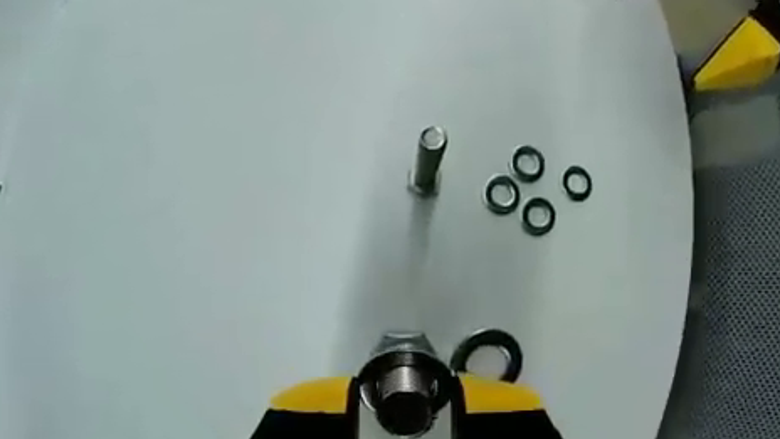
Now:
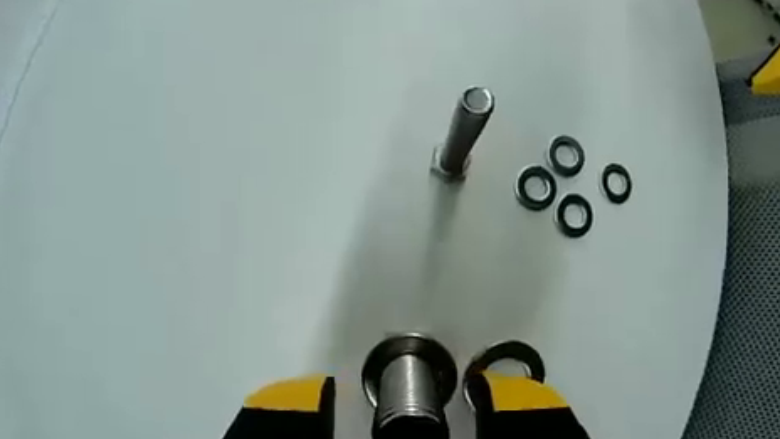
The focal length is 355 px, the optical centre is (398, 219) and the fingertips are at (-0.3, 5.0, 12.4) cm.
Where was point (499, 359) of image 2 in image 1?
[481, 347]
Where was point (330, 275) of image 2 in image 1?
[330, 286]
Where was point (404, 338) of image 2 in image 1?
[401, 353]
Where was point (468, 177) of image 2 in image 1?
[440, 192]
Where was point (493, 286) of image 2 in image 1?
[470, 285]
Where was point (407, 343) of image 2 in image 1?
[404, 357]
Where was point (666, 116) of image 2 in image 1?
[623, 116]
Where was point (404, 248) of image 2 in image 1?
[390, 258]
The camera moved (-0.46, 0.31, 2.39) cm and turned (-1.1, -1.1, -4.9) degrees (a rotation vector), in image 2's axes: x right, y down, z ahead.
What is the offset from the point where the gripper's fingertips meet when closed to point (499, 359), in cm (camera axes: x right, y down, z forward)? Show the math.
Match in image 1: (481, 347)
Lens distortion: too large to triangulate
Depth ≈ 13.9 cm
Right of the camera ≈ 4.3 cm
Down from the camera ≈ 6.0 cm
Offset = (right, down, depth) − fingertips = (4.3, 6.0, 13.9) − (-0.3, 5.0, 12.4) = (4.6, 1.0, 1.5) cm
Between the fingers? maybe
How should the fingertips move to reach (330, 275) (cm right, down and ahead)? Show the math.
Match in image 1: (330, 286)
Lens distortion: small
Without the rotation = (330, 286) rotated by (1.1, 1.1, 4.9) degrees = (332, 273)
Disparity in x = 332 − 330 = 2 px, too small to triangulate
Depth ≈ 14.5 cm
Right of the camera = (x − centre x) × depth ÷ focal length = (330 − 398) × 14.5 ÷ 355 = -2.8 cm
Down from the camera = (y − centre y) × depth ÷ focal length = (275 − 219) × 14.5 ÷ 355 = 2.3 cm
Offset = (right, down, depth) − fingertips = (-2.8, 2.3, 14.5) − (-0.3, 5.0, 12.4) = (-2.5, -2.7, 2.1) cm
Between the fingers? no
